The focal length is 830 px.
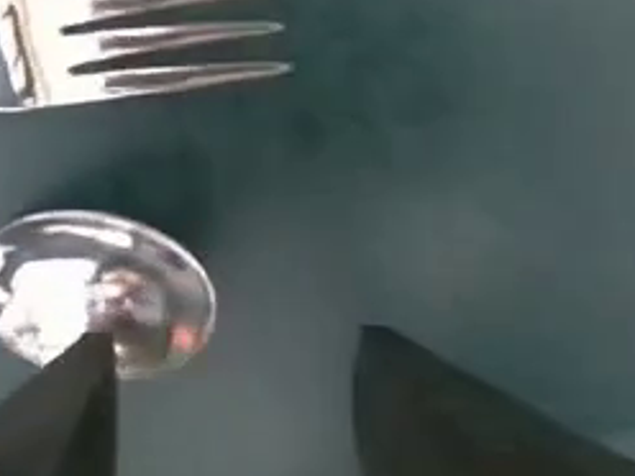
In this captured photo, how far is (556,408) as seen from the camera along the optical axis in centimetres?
17.9

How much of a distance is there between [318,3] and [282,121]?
2.1cm

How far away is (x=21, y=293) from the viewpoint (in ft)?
0.477

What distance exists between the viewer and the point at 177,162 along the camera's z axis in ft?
0.509

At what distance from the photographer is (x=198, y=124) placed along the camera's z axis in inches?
5.97

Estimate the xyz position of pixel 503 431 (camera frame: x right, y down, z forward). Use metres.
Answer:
(0.016, 0.017, 0.079)

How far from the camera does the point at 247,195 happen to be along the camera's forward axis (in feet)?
0.505

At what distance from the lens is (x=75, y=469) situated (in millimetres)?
73

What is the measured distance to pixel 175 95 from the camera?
5.92 inches

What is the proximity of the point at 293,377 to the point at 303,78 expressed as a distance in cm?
6.0

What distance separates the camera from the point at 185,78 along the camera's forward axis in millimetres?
148

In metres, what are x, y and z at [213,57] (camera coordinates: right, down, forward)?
(-0.019, -0.032, 0.146)

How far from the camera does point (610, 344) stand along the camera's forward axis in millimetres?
176

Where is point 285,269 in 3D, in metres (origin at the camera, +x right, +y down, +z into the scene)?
(-0.007, 0.006, 0.159)
